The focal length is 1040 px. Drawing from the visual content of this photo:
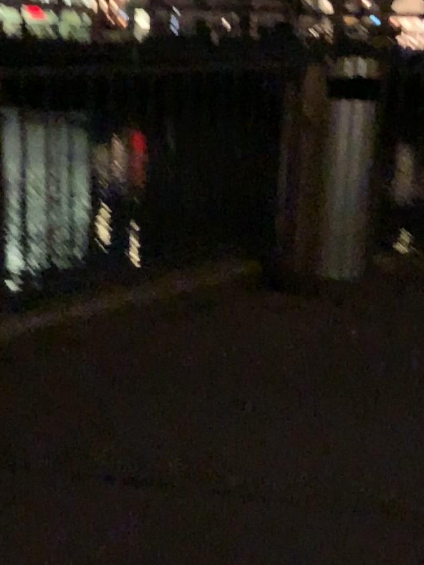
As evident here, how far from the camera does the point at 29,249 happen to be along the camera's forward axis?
4.36 metres

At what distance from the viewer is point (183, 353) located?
4286 millimetres

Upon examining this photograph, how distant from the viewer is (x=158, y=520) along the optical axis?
285 cm

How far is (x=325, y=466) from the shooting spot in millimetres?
3225

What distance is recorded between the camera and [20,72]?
4.13m

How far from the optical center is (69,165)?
4449 mm

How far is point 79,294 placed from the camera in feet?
15.4

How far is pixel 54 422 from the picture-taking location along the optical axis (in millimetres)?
3577

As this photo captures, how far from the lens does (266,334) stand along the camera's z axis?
4570mm
